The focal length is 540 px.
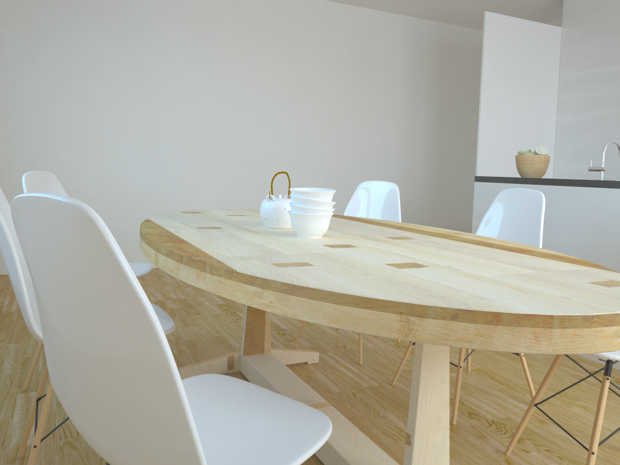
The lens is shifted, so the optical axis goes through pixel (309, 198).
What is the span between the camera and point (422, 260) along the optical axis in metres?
1.37

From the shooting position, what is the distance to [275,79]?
5335mm

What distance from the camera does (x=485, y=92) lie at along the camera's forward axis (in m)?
4.76

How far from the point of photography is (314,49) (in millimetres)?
5499

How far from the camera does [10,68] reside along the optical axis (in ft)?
14.2

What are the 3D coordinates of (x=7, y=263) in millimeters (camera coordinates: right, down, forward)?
(-775, 167, 1374)

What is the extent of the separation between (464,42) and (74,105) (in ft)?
14.3

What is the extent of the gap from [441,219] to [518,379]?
3.92 metres

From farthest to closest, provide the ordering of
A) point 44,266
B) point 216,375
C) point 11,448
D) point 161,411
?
point 11,448 > point 216,375 > point 44,266 > point 161,411

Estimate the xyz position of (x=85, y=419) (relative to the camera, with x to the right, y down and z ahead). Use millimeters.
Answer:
(-346, 340, 827)

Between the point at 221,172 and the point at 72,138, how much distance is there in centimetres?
133

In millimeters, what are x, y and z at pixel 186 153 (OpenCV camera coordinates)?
(-1149, -422, 4997)

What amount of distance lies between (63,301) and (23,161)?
4.22 metres

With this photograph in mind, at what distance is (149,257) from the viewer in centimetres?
158

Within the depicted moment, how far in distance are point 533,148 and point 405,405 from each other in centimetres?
360

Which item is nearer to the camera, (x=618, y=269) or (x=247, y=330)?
(x=247, y=330)

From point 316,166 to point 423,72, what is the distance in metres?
1.72

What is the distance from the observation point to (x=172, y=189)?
4.96 m

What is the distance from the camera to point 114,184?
4740 mm

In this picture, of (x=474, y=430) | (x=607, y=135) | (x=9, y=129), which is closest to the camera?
(x=474, y=430)

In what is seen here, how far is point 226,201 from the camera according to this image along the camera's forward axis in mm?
5191

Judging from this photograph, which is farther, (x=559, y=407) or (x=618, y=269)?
(x=618, y=269)
